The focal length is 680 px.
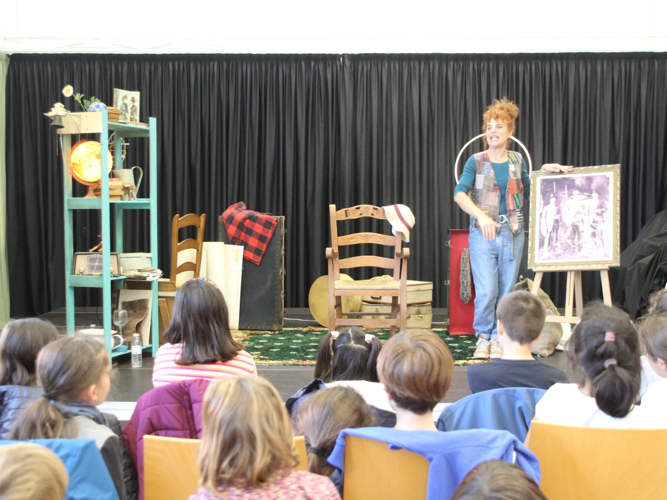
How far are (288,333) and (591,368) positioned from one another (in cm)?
360

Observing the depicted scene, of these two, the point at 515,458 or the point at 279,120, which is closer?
the point at 515,458

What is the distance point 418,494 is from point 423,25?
5811 mm

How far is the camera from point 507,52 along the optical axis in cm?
648

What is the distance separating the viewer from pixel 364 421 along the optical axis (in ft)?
5.17

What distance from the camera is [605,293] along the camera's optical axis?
13.1 feet

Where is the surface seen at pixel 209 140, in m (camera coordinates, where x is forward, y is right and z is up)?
(6.65, -1.22, 1.08)

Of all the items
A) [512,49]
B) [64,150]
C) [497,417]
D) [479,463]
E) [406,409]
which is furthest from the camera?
[512,49]

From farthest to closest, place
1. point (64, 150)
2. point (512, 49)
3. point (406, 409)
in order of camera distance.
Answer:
point (512, 49)
point (64, 150)
point (406, 409)

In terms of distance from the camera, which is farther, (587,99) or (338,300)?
(587,99)

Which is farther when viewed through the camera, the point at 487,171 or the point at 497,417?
the point at 487,171

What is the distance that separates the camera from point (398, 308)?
471 cm

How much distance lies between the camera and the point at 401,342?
60.7 inches

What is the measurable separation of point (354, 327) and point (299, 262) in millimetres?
4453

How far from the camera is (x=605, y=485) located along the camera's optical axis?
1.49 metres

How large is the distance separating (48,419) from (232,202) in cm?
524

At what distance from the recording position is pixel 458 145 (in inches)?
259

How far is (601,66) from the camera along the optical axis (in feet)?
21.3

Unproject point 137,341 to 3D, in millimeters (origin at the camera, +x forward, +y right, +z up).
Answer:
(4140, -1198, -560)

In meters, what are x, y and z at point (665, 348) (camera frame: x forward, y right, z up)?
(1.92, 0.94, -0.28)

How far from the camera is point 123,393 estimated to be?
3.50 meters

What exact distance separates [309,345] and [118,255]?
1.44 m

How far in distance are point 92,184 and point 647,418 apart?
3455 millimetres
